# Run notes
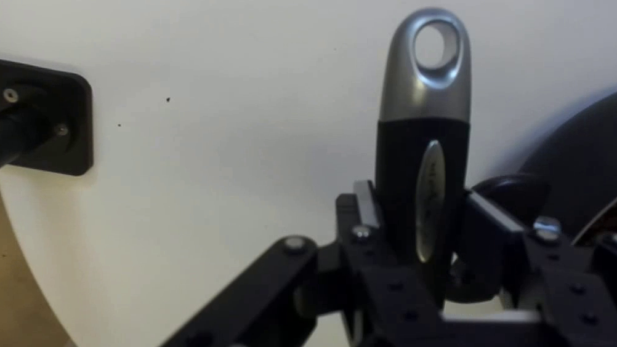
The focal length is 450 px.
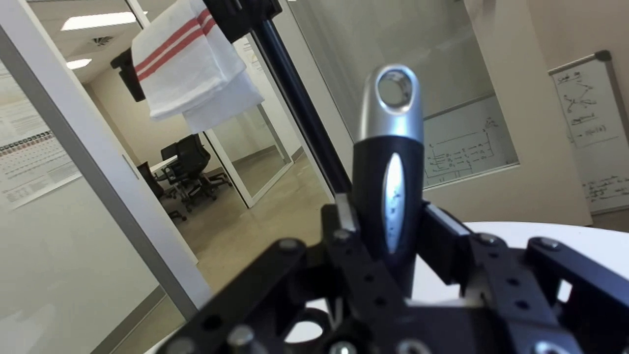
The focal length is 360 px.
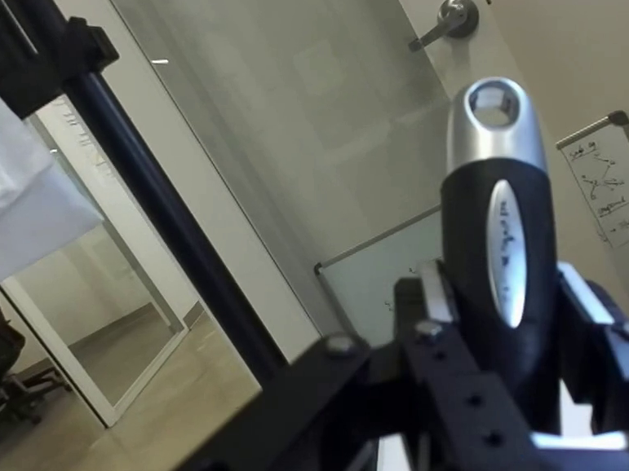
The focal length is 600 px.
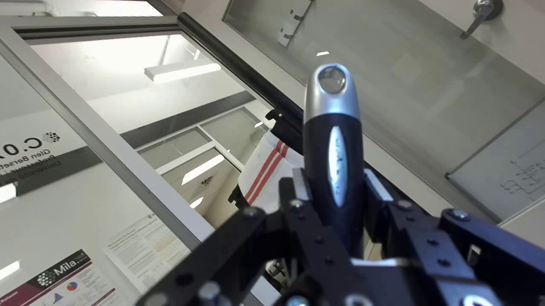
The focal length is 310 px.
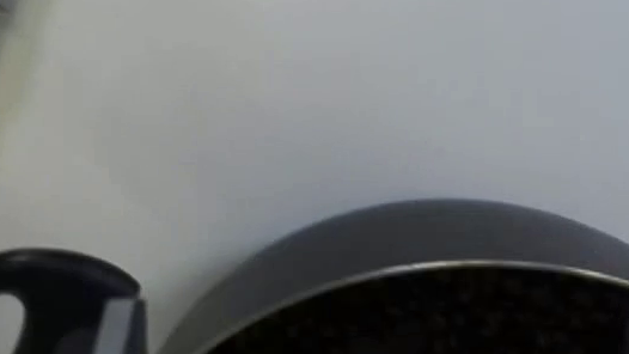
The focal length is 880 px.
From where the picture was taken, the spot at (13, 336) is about 359 mm away.
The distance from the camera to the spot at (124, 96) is 339 mm.
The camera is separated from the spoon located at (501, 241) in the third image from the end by 138 mm.
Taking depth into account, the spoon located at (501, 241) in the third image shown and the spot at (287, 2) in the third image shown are 1499 mm apart.
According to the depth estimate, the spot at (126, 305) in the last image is 146 mm from the camera.
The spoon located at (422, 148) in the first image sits 141 mm from the camera.
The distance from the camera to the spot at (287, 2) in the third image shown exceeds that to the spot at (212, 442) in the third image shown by 1417 mm.
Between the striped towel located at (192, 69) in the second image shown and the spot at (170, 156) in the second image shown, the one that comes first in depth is the striped towel located at (192, 69) in the second image shown.
